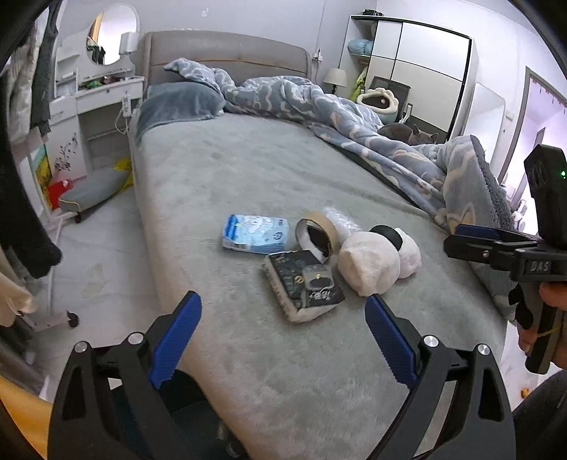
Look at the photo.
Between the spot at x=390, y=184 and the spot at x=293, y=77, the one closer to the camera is the spot at x=390, y=184.
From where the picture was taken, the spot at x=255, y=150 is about 51.4 centimeters away.
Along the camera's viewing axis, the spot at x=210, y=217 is 28.8 centimeters out.
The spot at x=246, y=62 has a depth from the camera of 131.5 centimeters.
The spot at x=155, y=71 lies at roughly 96.3 centimeters from the camera.
